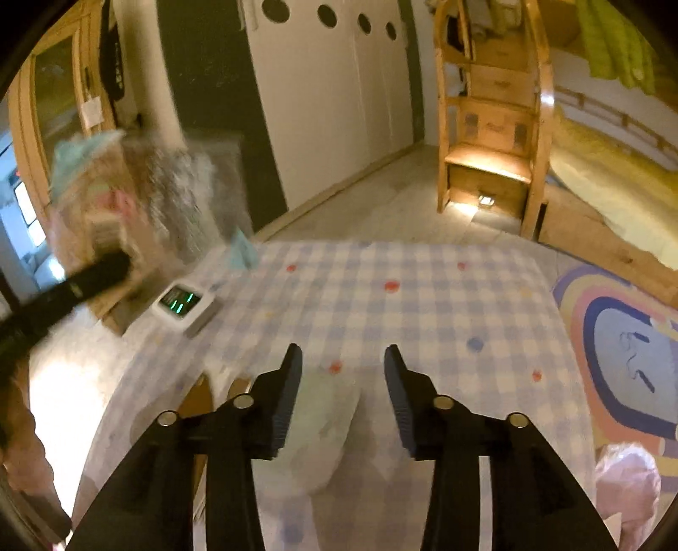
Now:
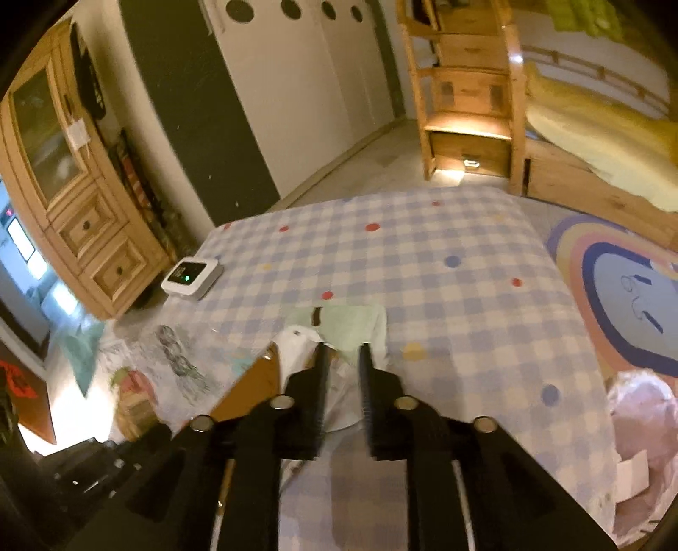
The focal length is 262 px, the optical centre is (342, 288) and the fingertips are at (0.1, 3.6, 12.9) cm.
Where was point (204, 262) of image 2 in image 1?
[199, 291]
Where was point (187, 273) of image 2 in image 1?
[181, 300]
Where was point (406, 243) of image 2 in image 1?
[426, 313]
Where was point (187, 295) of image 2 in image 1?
[178, 330]
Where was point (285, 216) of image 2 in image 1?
[294, 251]
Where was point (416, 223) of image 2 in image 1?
[439, 288]
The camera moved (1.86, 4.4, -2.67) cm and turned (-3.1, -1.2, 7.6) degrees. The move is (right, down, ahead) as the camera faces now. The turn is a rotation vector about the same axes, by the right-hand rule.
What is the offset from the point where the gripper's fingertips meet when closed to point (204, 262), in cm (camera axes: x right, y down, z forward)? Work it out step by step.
Same point in image 1: (199, 291)
Lens distortion: too large to triangulate
Estimated depth ~ 28.8 cm
Right of the camera ~ -17.0 cm
Down from the camera ~ -3.3 cm
From the fingertips = (right, down, depth) - fingertips = (-17.0, -3.3, 28.8) - (0.1, 3.6, 12.9) = (-17.1, -6.9, 15.9) cm
Would the fingertips close on that exact spot? no
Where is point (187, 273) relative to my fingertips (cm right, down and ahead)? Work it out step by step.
Same point in image 1: (181, 300)
Lens distortion: too large to triangulate
Estimated depth ~ 28.4 cm
Right of the camera ~ -19.2 cm
Down from the camera ~ -2.0 cm
From the fingertips = (right, down, depth) - fingertips = (-19.2, -2.0, 28.4) - (0.1, 3.6, 12.9) = (-19.3, -5.6, 15.5) cm
Would the fingertips close on that exact spot? no
